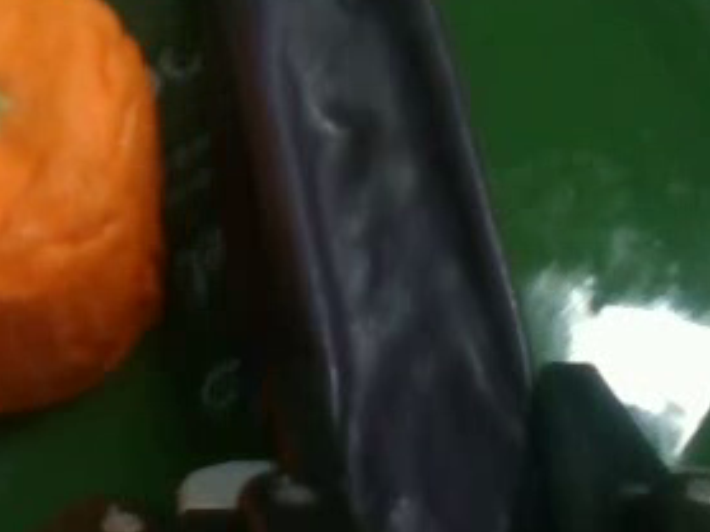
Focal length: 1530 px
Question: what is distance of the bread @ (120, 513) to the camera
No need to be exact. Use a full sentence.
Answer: I can't see the bread here.

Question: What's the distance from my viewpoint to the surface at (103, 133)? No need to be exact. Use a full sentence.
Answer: The distance from the camera to the surface at (103, 133) is 8 inches.

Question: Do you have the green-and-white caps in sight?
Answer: no

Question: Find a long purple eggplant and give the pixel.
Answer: (352, 171)

